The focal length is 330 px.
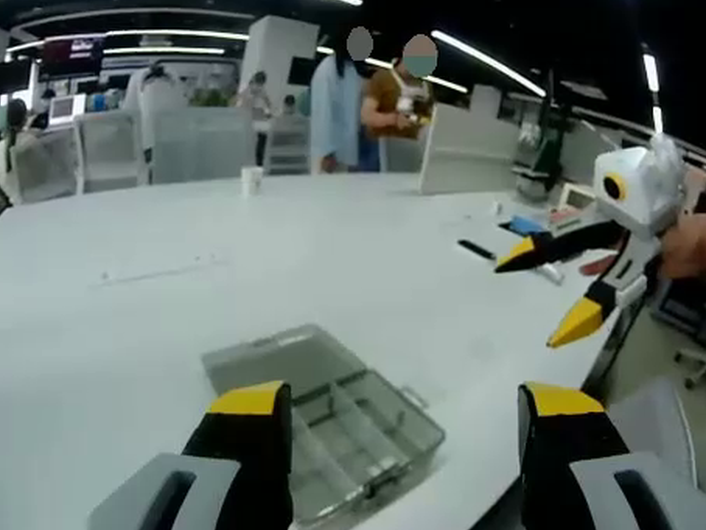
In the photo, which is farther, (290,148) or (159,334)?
(290,148)

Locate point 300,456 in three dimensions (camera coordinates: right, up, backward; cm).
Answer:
(-5.7, -18.8, -28.4)

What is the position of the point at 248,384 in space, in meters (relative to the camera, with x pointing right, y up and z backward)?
(-0.118, -0.131, -0.335)

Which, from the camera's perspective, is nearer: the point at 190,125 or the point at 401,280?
the point at 401,280

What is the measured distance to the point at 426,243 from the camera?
813mm

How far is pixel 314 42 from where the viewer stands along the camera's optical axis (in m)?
4.161

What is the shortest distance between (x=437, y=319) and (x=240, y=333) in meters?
0.307

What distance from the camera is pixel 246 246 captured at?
0.665m

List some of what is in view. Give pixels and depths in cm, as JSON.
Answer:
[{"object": "box", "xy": [332, 412], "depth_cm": 33.5}]

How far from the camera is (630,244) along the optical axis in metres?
0.207

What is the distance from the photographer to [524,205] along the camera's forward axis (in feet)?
4.640

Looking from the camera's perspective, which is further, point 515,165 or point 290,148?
point 290,148

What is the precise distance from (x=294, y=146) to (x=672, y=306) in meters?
3.915

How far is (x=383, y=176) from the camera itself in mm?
1488

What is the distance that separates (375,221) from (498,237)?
1.246 feet

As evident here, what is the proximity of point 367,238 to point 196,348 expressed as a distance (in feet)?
1.629

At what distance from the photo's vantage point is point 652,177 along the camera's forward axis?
17.4 centimetres

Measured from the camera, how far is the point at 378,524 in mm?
225
